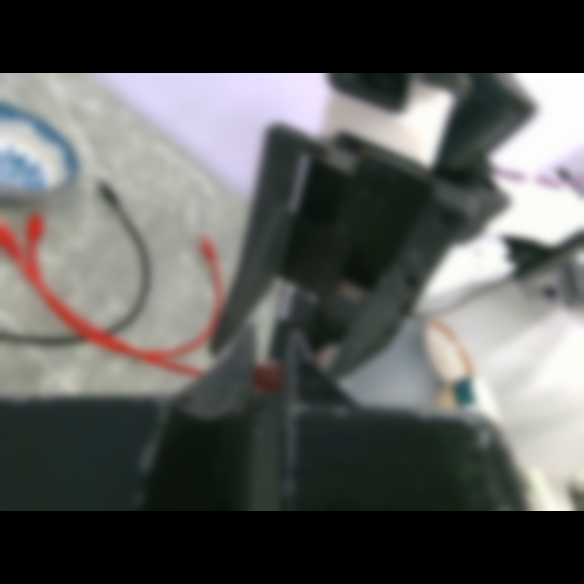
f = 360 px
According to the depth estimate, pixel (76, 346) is 14 inches from the camera.
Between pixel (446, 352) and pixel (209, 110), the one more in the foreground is pixel (209, 110).
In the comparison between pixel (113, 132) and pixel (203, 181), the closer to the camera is pixel (113, 132).
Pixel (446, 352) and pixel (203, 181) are 28 inches apart.
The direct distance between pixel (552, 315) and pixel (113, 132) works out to 44 inches.
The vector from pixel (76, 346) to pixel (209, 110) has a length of 19 inches.
